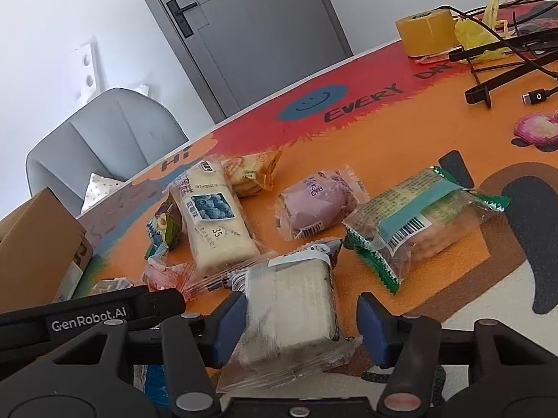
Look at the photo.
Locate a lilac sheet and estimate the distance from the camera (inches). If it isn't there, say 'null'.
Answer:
null
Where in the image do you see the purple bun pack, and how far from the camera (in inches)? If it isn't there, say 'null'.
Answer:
(313, 204), 8.4 inches
